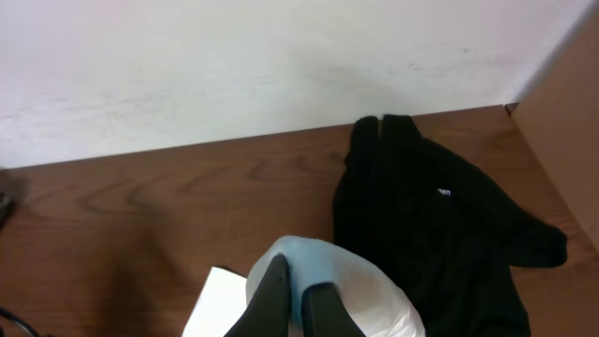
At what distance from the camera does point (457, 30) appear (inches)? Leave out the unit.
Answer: 19.0
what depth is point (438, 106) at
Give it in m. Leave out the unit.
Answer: 0.636
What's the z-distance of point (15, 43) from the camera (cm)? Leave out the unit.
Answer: 41.4
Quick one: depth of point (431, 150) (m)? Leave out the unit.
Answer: 0.582
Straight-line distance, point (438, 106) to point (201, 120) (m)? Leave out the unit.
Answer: 0.485
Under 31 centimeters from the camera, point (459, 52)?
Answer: No.
